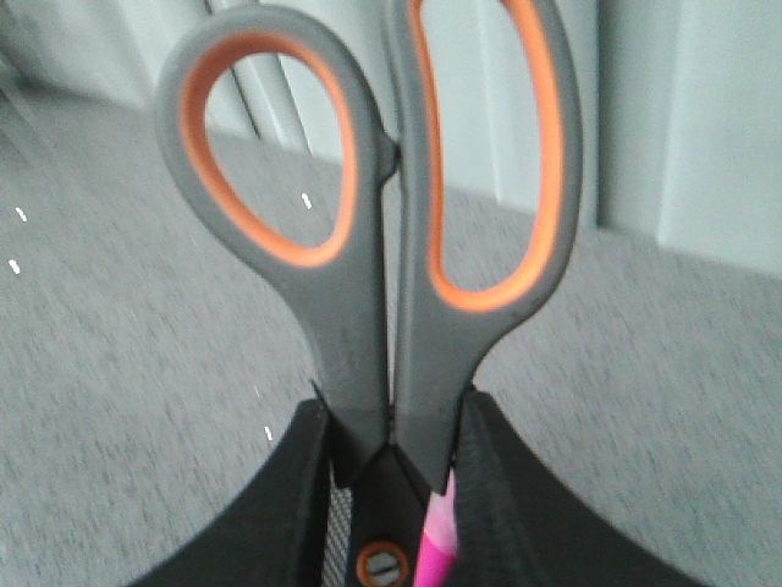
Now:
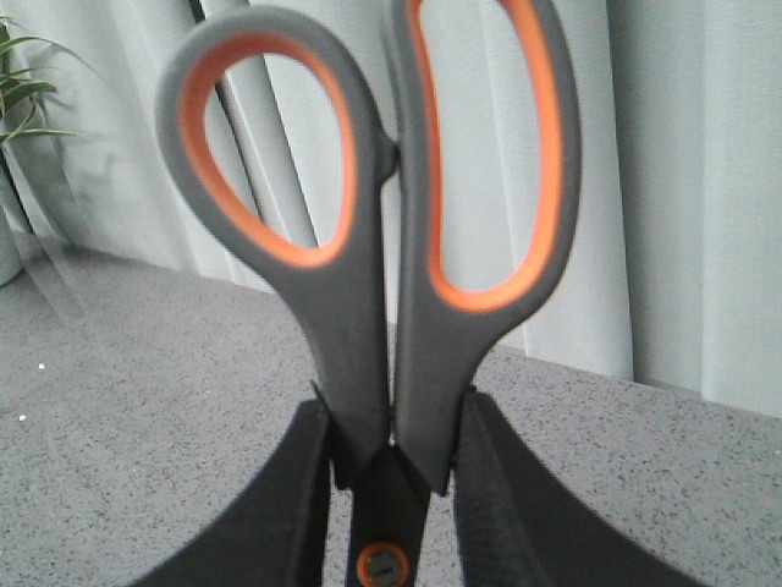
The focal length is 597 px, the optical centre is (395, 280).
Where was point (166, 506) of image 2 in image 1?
[168, 348]
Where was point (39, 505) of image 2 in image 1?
[47, 349]
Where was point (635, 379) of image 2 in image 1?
[601, 227]
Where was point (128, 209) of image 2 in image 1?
[86, 46]
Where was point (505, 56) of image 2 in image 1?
out of view
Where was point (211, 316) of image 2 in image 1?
hidden
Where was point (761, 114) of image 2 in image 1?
out of view
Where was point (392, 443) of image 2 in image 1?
moved
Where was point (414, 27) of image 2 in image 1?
moved
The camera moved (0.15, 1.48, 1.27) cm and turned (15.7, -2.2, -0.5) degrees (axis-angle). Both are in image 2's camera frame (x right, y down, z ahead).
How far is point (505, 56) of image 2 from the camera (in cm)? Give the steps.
In image 1: out of view, so can't triangulate
Estimated depth ≈ 34.1 cm
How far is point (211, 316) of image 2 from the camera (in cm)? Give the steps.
In image 1: hidden, so can't triangulate
Estimated depth ≈ 59.5 cm
